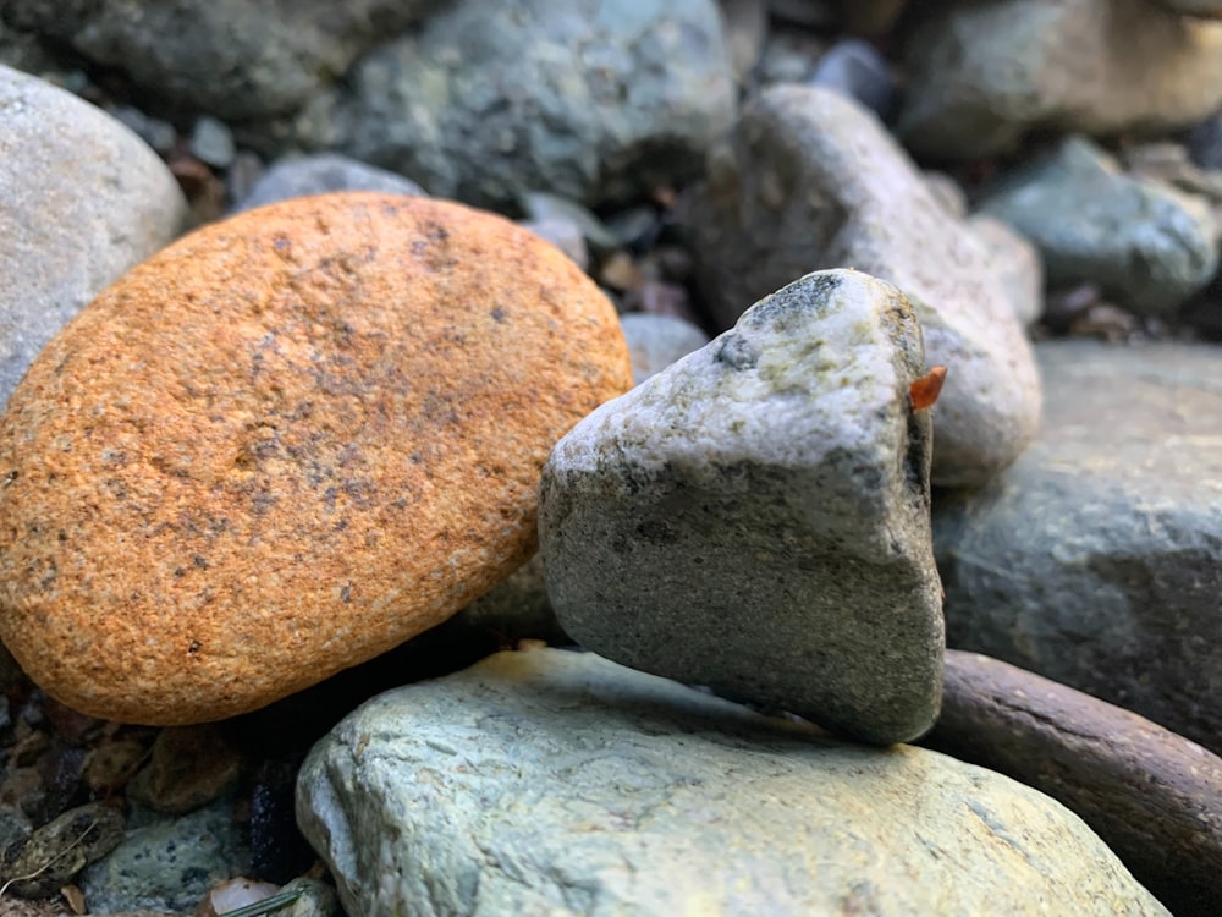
What's the actual width across the gray triangular rock @ (764, 516)?
6.0 centimeters.
What's the z-distance of the gray triangular rock @ (764, 516) from the camera?
17.4 centimeters.
